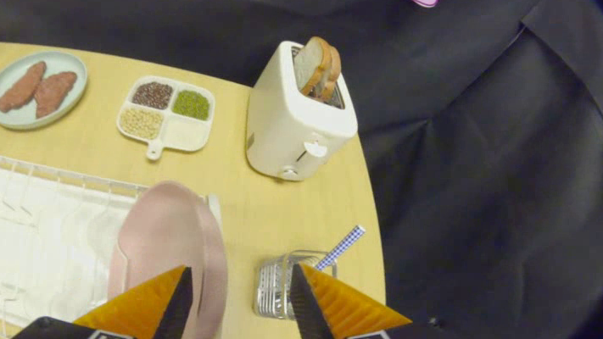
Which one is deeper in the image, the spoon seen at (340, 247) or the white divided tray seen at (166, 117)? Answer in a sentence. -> The white divided tray is the more distant one.
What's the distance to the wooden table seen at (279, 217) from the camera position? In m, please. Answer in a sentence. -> That's 0.446 meters.
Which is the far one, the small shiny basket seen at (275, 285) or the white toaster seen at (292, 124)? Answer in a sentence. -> The white toaster is deeper.
